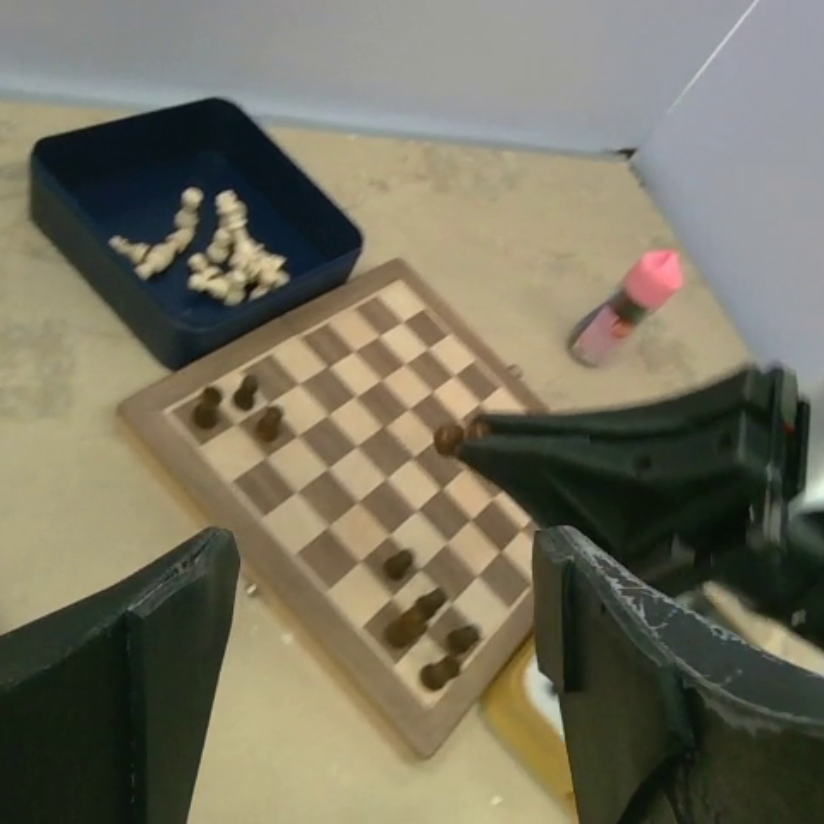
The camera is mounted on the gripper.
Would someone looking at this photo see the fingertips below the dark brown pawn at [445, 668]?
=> No.
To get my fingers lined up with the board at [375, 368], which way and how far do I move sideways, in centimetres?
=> 3.6 centimeters left to line up with the board at [375, 368].
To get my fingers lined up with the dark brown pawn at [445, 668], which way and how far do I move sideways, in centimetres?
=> 1.5 centimeters right to line up with the dark brown pawn at [445, 668].
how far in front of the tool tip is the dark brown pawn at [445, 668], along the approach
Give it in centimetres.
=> Something like 10.5 centimeters.
